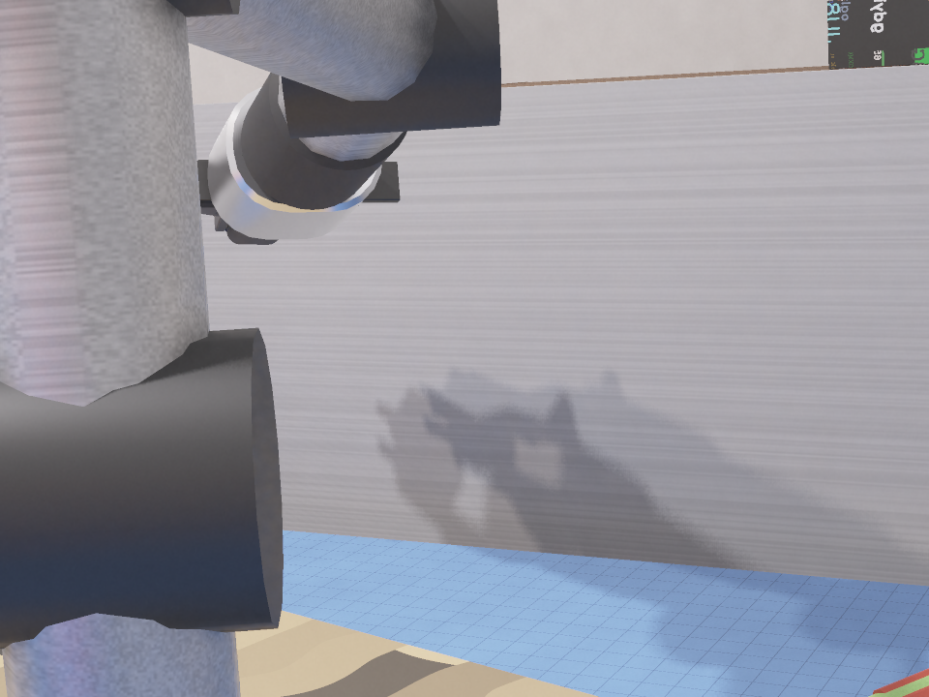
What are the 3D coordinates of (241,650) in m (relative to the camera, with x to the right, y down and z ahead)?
(-0.100, 0.136, 0.745)

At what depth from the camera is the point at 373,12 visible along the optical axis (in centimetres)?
50.5

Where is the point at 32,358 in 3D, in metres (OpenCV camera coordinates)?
(-0.093, 0.002, 0.356)

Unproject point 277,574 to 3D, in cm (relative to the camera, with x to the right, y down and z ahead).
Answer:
(-4.4, 5.3, 39.1)

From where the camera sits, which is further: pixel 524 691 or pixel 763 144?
pixel 763 144

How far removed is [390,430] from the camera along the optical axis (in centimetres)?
96.7

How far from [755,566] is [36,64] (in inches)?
23.90

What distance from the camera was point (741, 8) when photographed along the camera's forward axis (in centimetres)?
310.7

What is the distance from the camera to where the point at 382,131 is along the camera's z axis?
1.945 feet

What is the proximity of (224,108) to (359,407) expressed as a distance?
0.635 ft

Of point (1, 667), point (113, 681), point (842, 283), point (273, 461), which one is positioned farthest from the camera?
point (842, 283)

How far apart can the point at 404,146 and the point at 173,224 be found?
1.871 feet

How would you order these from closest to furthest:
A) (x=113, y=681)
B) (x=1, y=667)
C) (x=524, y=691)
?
(x=113, y=681) < (x=524, y=691) < (x=1, y=667)

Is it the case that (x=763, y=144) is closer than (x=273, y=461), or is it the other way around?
(x=273, y=461)

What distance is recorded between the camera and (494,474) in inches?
37.03

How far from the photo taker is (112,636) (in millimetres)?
362

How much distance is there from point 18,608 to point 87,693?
0.082 feet

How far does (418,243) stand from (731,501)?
22.6cm

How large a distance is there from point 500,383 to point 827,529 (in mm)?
196

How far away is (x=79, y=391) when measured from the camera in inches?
13.99

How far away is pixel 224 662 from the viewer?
382 mm

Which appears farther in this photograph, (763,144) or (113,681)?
(763,144)

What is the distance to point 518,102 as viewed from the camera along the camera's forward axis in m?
0.892
